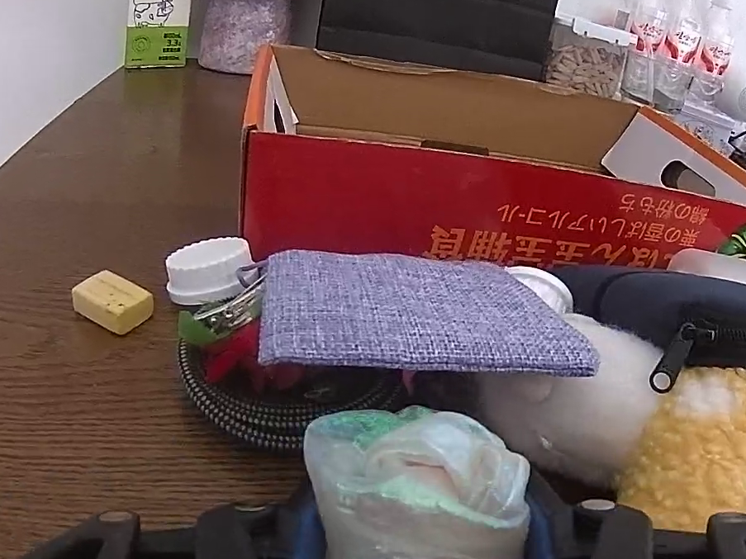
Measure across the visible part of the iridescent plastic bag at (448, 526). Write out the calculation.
True span ~ 3.9 cm
Edges: (325, 531), (527, 523)
Span in the image = sqrt((527 - 325)**2 + (531 - 523)**2) = 202 px
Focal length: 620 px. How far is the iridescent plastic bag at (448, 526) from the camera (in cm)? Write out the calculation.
Distance from the camera = focal length * true span / span in the image = 620 * 3.9 / 202 = 12.0 cm
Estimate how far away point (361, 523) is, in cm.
11.3
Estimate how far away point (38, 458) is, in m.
0.173
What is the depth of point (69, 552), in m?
0.080
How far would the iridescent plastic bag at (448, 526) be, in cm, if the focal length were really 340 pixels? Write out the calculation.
Distance from the camera = focal length * true span / span in the image = 340 * 3.9 / 202 = 6.6 cm
